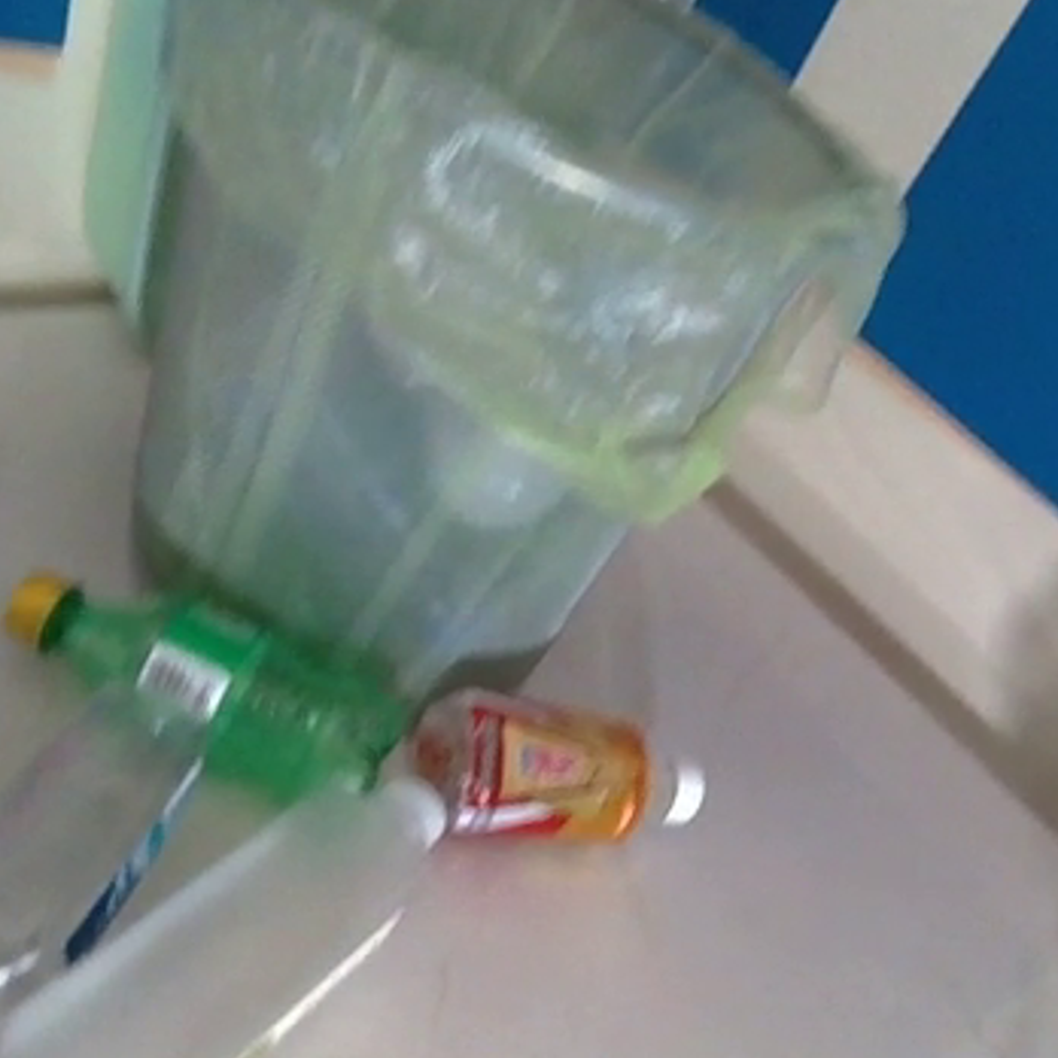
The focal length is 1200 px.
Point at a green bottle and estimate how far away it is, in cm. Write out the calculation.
Position in the image: (302, 725)
Edges: (13, 593), (375, 767)
Apparent size = sqrt((375 - 13)**2 + (767 - 593)**2) = 402 px
Physical size ~ 15.7 cm
Distance = focal length * physical size / apparent size = 1200 * 15.7 / 402 = 46.9 cm
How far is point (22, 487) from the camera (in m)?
0.558
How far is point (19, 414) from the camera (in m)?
0.590
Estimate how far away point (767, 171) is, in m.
0.526
